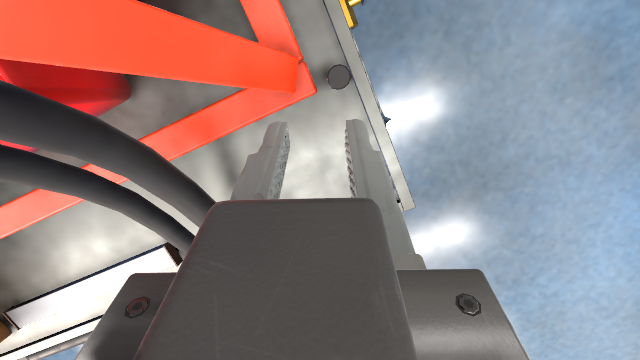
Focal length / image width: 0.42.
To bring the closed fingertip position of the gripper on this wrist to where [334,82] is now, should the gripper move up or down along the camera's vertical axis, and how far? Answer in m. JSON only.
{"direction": "up", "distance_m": 0.050}

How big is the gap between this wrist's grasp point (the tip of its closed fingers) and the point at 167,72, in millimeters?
82

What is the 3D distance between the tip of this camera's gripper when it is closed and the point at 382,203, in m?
0.08

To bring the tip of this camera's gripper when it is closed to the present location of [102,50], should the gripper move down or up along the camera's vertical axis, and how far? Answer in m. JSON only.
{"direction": "up", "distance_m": 0.024}

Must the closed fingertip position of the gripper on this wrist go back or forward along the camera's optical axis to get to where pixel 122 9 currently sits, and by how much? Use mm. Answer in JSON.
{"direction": "back", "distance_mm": 53}

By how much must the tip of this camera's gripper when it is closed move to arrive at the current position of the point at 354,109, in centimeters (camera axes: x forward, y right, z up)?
(9.9, 3.4, 3.9)

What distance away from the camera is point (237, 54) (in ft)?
0.57

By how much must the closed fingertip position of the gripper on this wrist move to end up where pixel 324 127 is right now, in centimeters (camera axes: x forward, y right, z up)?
(10.4, 0.6, 2.3)

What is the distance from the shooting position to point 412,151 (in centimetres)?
119.0

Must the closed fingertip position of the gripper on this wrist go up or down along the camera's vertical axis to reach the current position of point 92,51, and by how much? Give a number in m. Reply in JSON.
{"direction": "up", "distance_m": 0.022}

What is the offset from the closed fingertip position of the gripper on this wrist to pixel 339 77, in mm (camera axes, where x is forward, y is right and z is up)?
(55, 17, 53)

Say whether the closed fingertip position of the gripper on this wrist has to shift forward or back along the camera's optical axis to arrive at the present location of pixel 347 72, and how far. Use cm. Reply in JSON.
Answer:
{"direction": "forward", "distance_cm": 5.4}

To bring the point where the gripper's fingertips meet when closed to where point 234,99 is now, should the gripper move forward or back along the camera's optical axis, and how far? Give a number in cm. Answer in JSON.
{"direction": "forward", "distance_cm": 8.7}

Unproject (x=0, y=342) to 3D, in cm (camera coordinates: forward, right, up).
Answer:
(33.8, -38.1, -19.4)

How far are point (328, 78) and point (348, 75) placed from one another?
16 millimetres

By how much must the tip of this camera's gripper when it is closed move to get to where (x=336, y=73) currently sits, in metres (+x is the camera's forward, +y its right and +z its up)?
(0.054, 0.015, 0.056)

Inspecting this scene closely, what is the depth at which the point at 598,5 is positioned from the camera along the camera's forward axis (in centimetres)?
102.2

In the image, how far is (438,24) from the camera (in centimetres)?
105.2

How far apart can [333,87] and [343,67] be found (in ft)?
0.05

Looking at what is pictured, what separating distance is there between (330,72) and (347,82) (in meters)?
0.01
